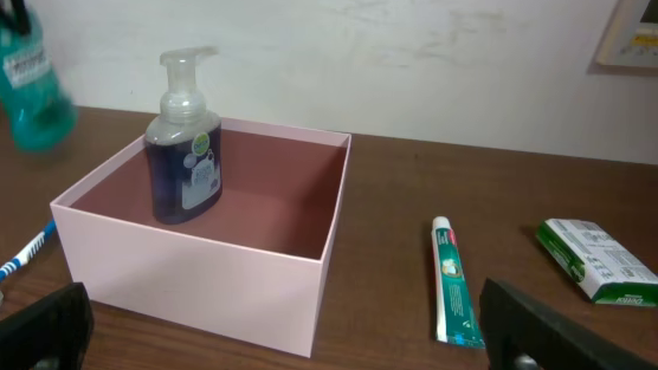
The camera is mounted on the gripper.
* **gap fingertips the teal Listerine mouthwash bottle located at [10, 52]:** 0.391 meters
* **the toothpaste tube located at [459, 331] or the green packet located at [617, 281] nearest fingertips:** the toothpaste tube
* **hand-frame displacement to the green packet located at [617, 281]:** right: 0.277 meters, down: 0.146 meters, forward: 0.172 meters
